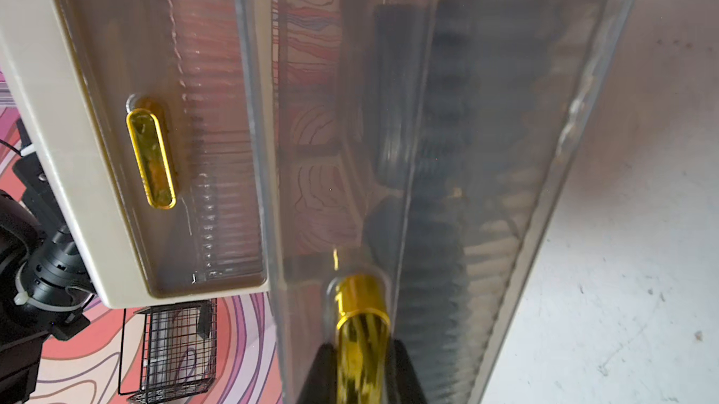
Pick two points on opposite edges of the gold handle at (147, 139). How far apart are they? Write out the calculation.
True size ≈ 5.2 cm
Edges: (140, 100), (161, 209)
Size in the image = √((161 − 140)² + (209 − 100)²) = 111 px
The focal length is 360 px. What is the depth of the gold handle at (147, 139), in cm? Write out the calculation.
Distance from the camera = focal length × true size / size in the image = 360 × 5.2 / 111 = 16.9 cm
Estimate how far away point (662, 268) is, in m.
0.155
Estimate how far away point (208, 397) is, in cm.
62.9
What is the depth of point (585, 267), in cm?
19.3
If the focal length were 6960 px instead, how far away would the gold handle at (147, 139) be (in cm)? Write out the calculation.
Distance from the camera = focal length × true size / size in the image = 6960 × 5.2 / 111 = 326.1 cm
